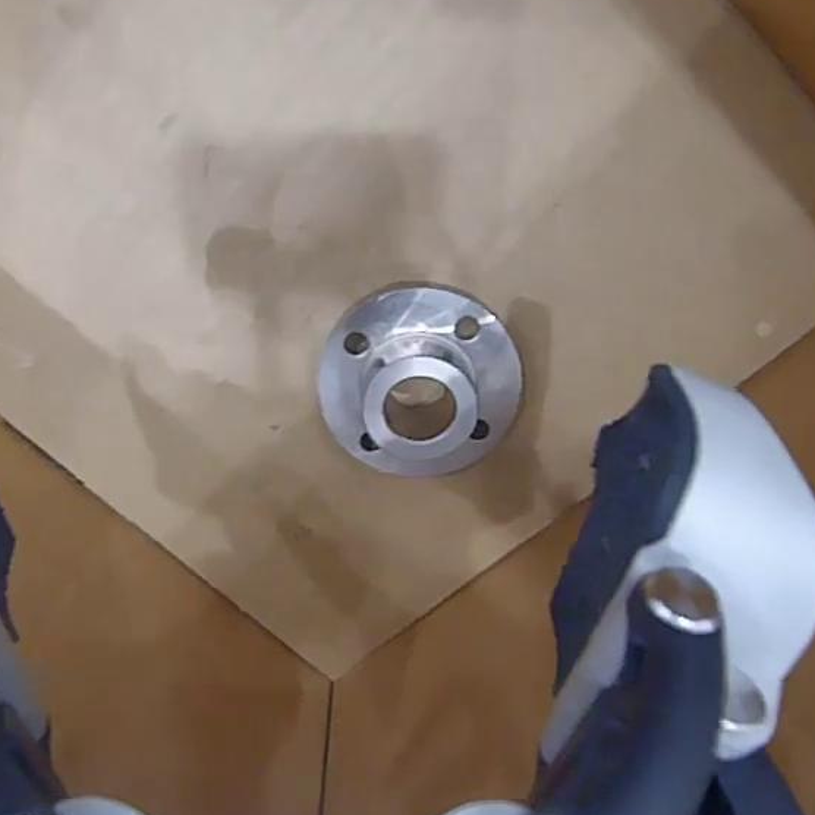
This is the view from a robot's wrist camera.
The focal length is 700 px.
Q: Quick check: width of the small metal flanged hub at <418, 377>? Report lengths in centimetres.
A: 5.6 centimetres
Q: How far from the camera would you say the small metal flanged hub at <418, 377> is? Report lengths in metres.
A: 0.187 metres
